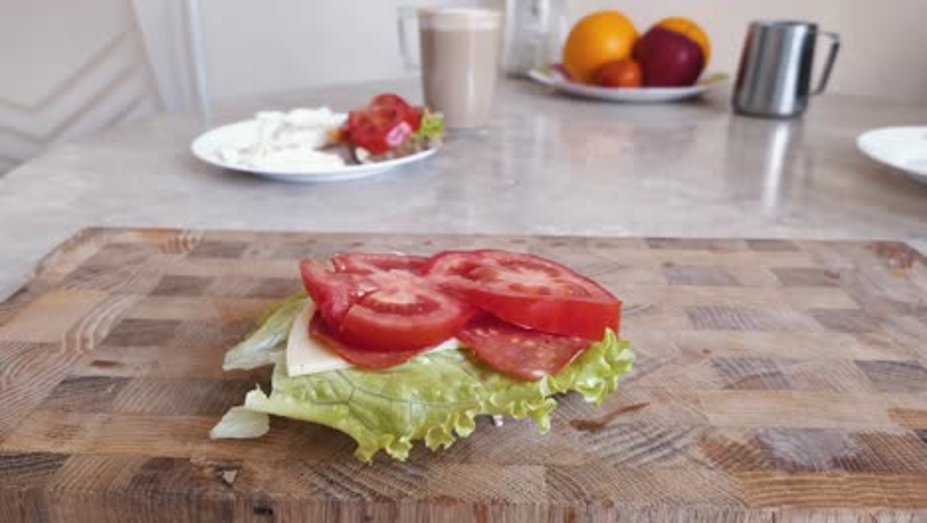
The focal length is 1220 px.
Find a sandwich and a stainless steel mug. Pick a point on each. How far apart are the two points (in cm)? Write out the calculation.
Sandwich: at (430, 345), depth ≈ 52.6 cm
Stainless steel mug: at (779, 68), depth ≈ 101.3 cm
Difference across the image ≈ 33.9 cm
Depth difference = 101.3 - 52.6 = 48.7 cm
Distance = √(difference across the image² + depth difference²) = √(33.9² + 48.7²) = 59.3 cm
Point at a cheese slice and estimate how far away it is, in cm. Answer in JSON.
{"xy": [319, 353], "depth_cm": 52.3}
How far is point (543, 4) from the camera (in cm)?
121.6
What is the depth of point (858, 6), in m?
1.346
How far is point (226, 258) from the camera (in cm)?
65.2
